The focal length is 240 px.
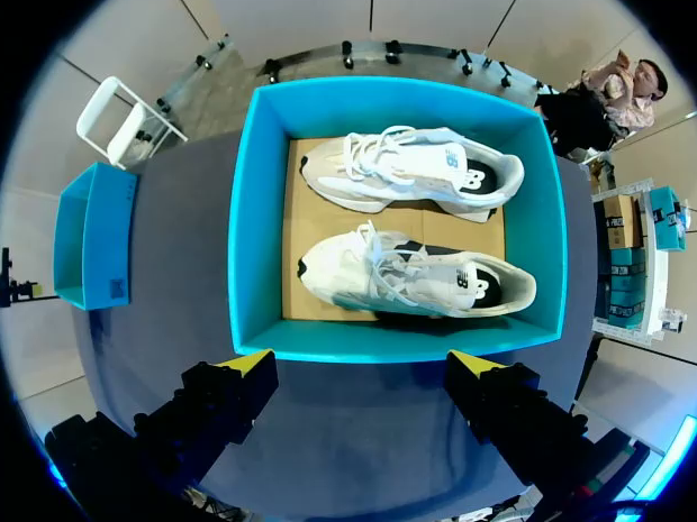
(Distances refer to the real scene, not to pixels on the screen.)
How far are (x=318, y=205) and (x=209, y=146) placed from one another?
26.7 centimetres

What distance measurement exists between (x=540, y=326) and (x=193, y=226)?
1.852 ft

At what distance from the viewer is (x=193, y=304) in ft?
1.164

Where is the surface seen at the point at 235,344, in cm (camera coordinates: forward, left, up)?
(20.4, 11.3, -8.1)

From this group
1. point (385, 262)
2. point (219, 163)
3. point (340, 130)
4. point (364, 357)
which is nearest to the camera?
point (364, 357)

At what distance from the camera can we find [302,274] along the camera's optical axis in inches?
11.15

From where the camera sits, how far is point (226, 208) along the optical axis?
0.355m

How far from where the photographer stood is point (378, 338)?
0.811ft

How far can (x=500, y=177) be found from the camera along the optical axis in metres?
0.257

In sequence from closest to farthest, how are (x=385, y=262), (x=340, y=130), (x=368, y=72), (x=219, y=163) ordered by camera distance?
(x=385, y=262) → (x=340, y=130) → (x=219, y=163) → (x=368, y=72)

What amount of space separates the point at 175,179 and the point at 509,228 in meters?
0.616

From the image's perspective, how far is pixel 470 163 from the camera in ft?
0.916

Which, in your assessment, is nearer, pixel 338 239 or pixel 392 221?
pixel 338 239

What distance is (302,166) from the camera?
0.283 m

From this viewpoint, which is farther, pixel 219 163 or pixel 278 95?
pixel 219 163

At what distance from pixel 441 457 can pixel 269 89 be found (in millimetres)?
666

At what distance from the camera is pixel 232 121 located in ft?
3.791

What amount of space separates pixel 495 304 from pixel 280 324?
11.60 inches

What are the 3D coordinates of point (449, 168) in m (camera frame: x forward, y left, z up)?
(0.235, -0.112, 0.105)

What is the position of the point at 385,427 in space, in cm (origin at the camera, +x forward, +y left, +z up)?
(33.3, -5.9, -28.8)

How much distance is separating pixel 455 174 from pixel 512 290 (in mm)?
163

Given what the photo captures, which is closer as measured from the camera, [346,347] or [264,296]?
[346,347]

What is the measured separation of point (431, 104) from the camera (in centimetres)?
23.8
